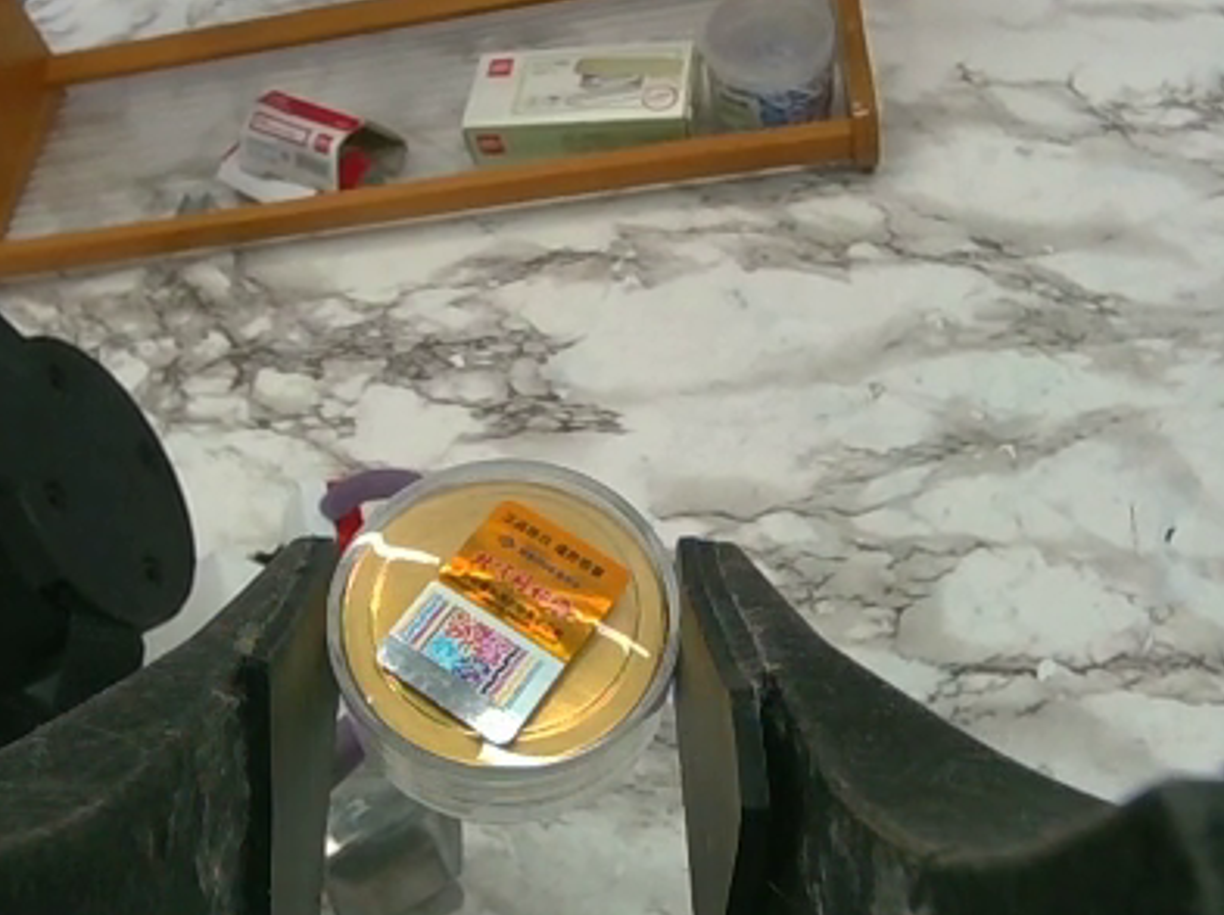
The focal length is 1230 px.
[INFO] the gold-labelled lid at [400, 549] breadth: 3.6 centimeters
